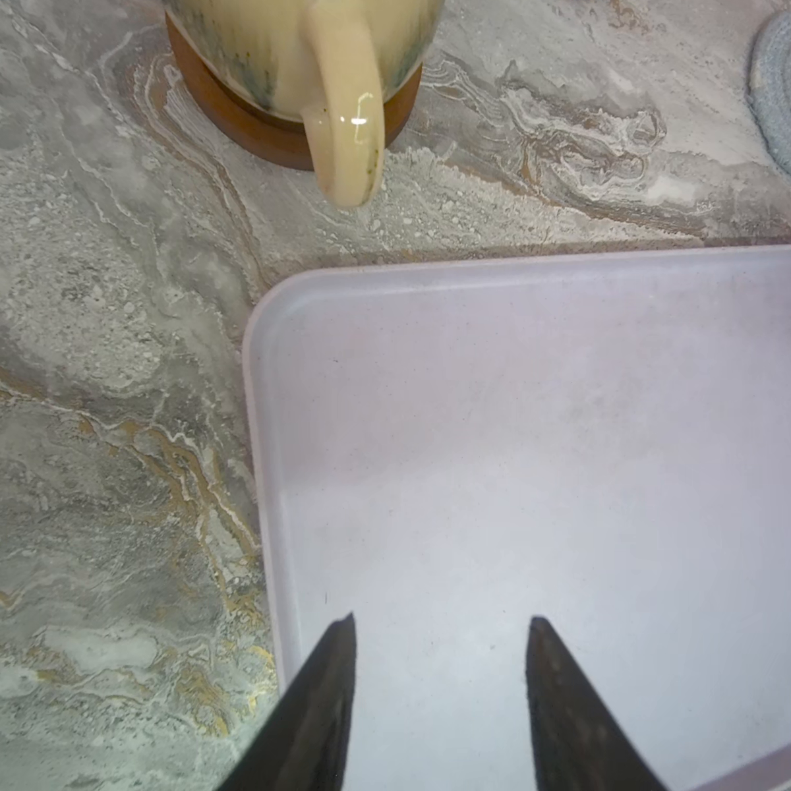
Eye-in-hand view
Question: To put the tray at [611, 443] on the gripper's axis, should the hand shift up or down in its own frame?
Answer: Go down.

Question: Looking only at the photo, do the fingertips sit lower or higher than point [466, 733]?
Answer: In the photo, the fingertips appear higher than point [466, 733].

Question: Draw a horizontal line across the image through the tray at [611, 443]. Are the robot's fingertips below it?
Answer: Yes.

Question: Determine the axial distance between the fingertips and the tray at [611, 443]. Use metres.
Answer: The tray at [611, 443] is 0.133m ahead.

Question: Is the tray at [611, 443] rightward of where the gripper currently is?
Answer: Yes.

